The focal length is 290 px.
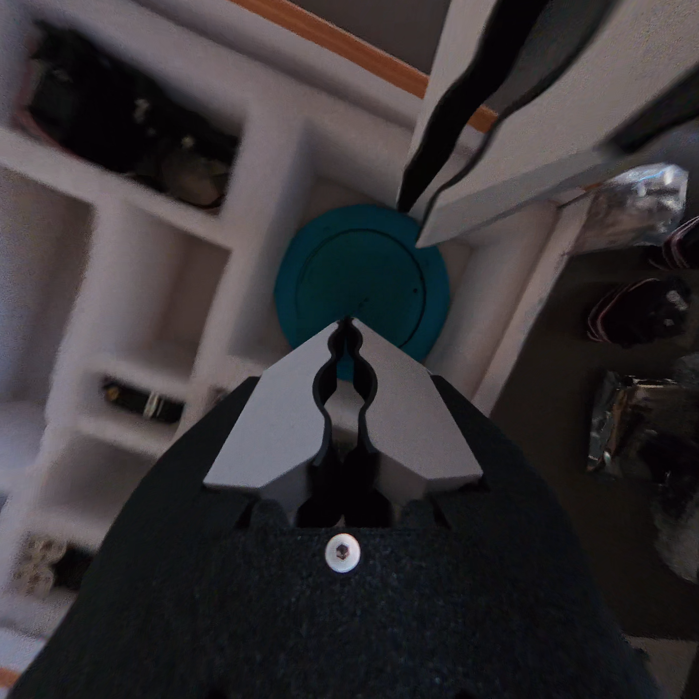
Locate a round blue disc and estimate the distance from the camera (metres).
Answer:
(359, 280), 0.202 metres

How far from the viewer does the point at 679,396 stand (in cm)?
21.6

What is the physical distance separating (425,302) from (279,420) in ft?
0.511

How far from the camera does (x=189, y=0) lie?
11.9cm

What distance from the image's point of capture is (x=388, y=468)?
0.069 m

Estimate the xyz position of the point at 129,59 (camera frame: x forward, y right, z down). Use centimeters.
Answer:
(13.4, -10.0, -13.2)

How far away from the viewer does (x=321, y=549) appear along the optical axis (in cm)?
5.0

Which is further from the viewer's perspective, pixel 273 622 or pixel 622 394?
pixel 622 394

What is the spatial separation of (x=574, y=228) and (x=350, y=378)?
148 millimetres

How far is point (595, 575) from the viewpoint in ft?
0.846

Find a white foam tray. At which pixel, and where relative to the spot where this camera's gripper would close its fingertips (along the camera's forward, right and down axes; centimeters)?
(264,158), offset (-1.7, -3.9, -7.4)

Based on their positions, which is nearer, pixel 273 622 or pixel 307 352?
pixel 273 622

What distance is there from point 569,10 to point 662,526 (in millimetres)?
337

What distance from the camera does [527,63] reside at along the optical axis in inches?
3.54

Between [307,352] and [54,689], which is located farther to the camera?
[307,352]

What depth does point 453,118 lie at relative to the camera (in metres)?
0.095

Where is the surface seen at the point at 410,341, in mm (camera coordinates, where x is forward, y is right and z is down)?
(209, 44, -6)

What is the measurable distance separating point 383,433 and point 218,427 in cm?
4.3

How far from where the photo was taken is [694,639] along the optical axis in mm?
273
